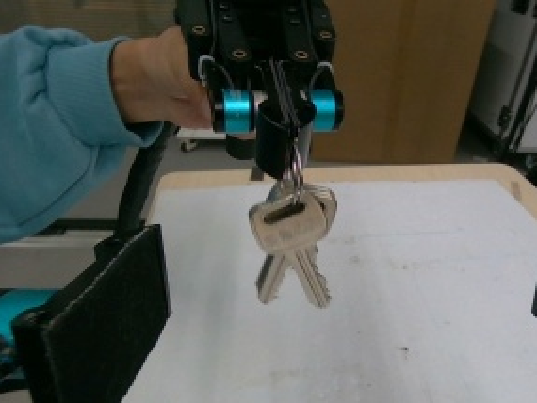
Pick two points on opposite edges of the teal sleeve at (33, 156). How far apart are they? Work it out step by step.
Real size ≈ 14.3 cm
Edges: (33, 29), (33, 232)
Size in the image = 232 − 29 = 203 px
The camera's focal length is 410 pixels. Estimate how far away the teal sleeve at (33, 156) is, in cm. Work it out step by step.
Depth = focal length × real size ÷ size in the image = 410 × 14.3 ÷ 203 = 28.9 cm
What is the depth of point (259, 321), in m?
0.385
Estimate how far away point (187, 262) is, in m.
0.449
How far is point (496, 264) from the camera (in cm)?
46.6
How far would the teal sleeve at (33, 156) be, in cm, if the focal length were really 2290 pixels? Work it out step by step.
Depth = focal length × real size ÷ size in the image = 2290 × 14.3 ÷ 203 = 161.3 cm
